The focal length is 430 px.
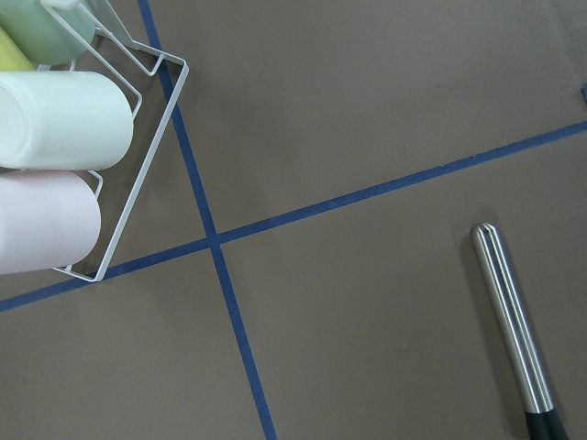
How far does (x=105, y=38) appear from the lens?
0.422 m

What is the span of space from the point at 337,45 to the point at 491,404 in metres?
0.376

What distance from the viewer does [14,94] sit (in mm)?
248

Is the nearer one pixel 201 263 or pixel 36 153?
pixel 36 153

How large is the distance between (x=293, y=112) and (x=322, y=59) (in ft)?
0.203

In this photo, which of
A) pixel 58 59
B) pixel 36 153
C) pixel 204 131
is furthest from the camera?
pixel 204 131

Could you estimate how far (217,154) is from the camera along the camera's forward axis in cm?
41.5

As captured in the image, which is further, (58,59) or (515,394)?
(515,394)

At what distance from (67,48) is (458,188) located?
1.177ft

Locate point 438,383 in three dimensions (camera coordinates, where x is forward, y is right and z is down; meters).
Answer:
(0.397, 0.135, 0.150)

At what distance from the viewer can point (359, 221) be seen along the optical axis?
0.411 m

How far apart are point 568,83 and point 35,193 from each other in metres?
0.484

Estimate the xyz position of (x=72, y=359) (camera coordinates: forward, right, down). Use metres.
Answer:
(0.392, -0.204, 0.127)

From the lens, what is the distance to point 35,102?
253mm

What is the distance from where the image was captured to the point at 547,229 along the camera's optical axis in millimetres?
413

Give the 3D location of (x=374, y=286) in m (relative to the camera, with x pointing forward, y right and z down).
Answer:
(0.405, 0.077, 0.061)

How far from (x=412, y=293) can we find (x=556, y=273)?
14.1 cm

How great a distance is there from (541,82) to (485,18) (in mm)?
86

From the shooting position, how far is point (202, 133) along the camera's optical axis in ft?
1.366

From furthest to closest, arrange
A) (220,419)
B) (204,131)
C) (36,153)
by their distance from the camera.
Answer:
(204,131) → (220,419) → (36,153)

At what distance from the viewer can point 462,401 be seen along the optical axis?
395 millimetres

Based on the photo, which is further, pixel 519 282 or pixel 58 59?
pixel 519 282

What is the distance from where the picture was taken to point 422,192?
41.5cm
